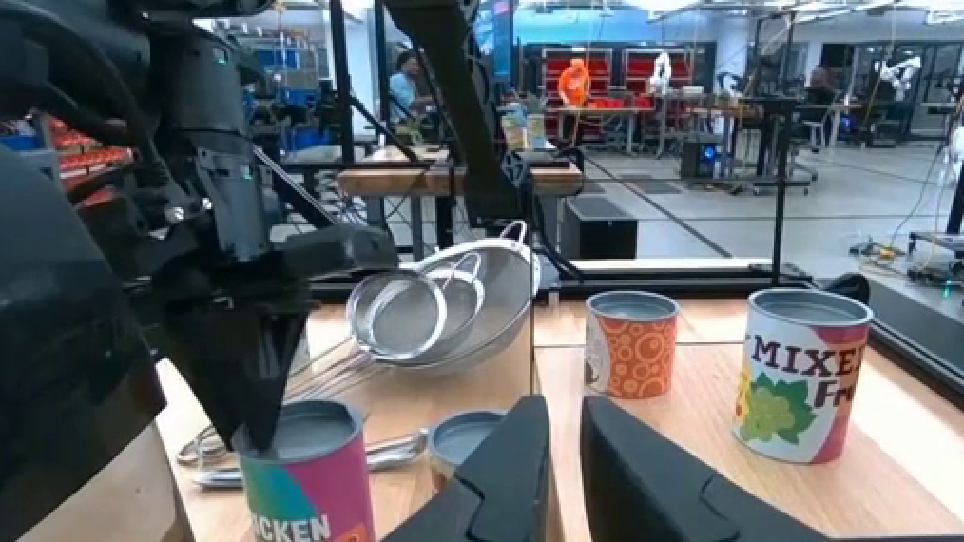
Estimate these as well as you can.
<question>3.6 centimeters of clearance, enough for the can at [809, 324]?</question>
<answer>No</answer>
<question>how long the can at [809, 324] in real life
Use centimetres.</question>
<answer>10.4 centimeters</answer>
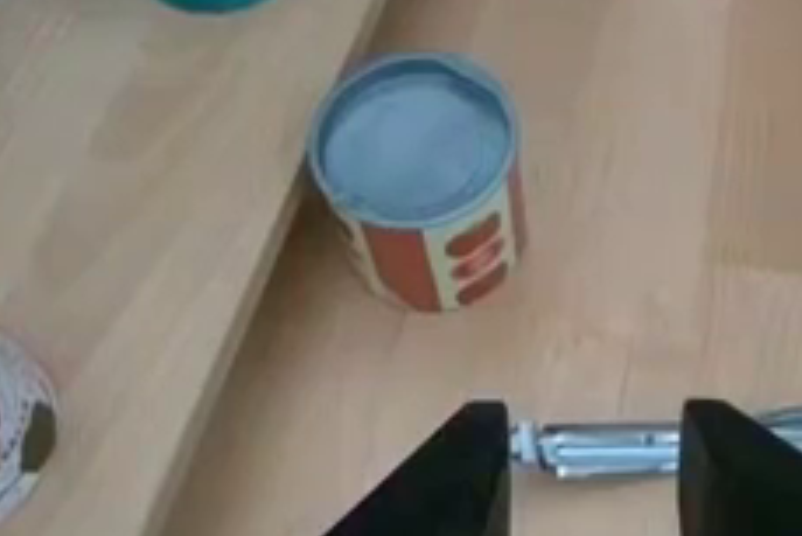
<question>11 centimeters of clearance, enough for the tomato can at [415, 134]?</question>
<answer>Yes</answer>
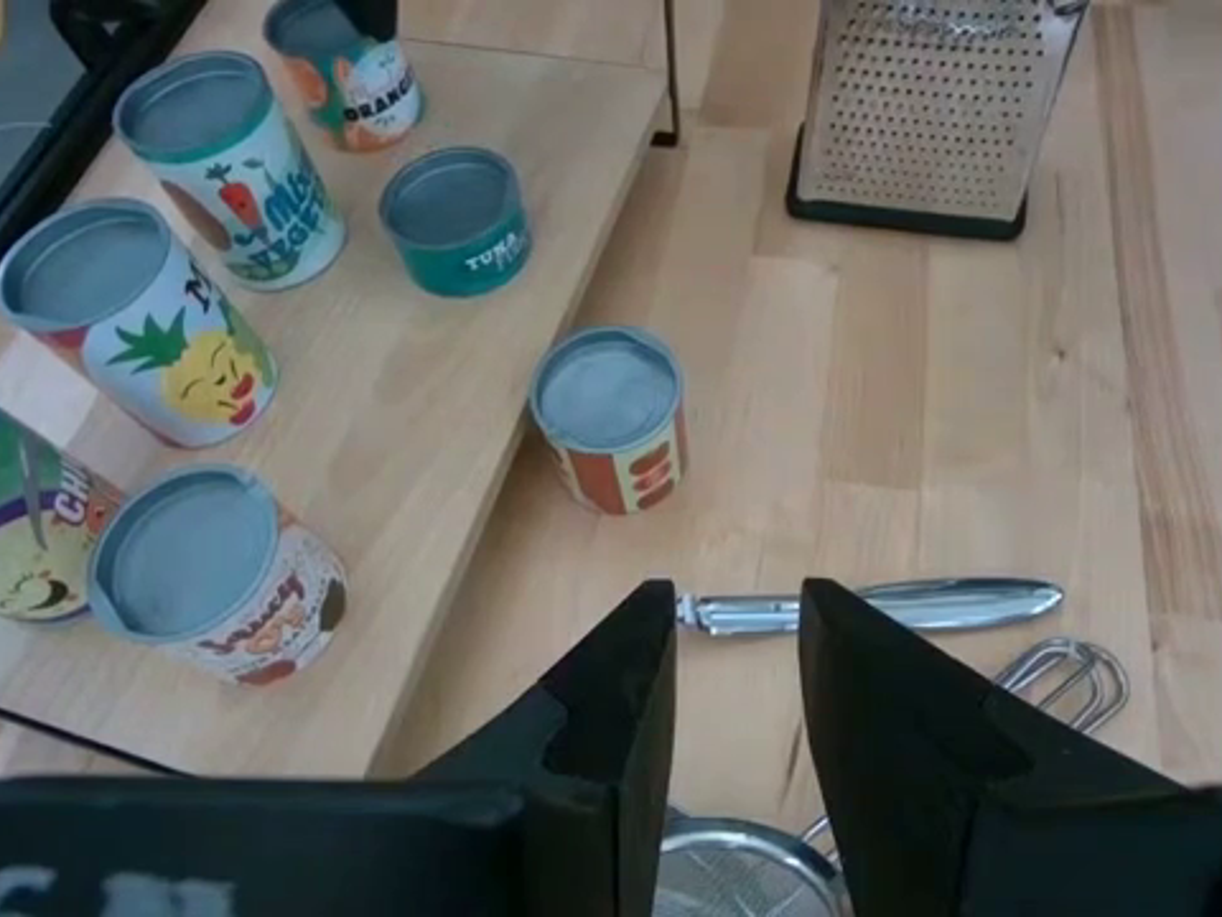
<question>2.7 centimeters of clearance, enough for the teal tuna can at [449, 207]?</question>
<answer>No</answer>
